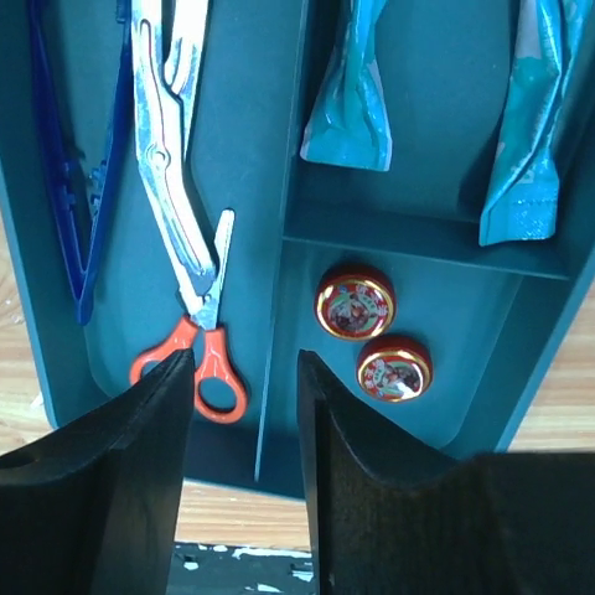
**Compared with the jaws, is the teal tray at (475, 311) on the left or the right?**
Right.

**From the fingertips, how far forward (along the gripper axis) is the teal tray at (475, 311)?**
0.026 meters.

